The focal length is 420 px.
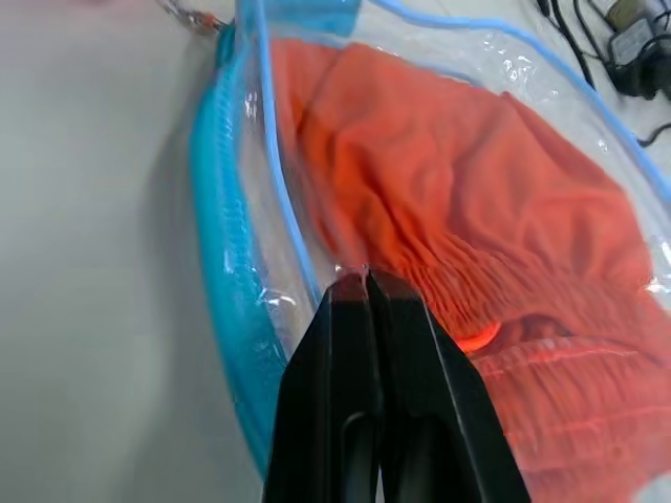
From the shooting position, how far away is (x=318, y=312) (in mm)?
74

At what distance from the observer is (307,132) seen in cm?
14.5

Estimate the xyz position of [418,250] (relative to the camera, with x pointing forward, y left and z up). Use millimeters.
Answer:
(130, -28, 0)

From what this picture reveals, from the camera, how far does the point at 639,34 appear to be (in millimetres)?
427

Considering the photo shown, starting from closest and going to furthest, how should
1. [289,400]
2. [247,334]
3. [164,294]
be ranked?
[289,400] < [247,334] < [164,294]

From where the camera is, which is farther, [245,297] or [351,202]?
[351,202]

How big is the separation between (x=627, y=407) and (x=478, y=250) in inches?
2.41

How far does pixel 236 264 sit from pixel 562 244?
0.126 meters

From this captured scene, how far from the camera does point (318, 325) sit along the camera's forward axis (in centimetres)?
7.1

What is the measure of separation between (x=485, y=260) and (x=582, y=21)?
49.6 cm

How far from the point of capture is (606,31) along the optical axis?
0.467 metres

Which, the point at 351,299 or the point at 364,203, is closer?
the point at 351,299

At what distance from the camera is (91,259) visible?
0.415ft

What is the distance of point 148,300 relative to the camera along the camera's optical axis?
12.7 cm

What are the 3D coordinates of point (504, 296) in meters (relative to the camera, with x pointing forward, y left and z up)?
(0.127, -0.054, -0.014)

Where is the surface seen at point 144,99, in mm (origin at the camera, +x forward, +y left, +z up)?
(165, 75, 61)

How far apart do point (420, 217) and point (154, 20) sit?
0.156m

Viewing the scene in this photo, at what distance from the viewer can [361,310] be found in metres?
0.073

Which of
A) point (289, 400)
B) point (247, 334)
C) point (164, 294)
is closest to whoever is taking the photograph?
point (289, 400)

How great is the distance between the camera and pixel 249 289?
95 millimetres

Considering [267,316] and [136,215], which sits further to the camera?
[136,215]

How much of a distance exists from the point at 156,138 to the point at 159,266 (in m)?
0.055

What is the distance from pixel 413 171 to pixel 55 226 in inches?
4.70
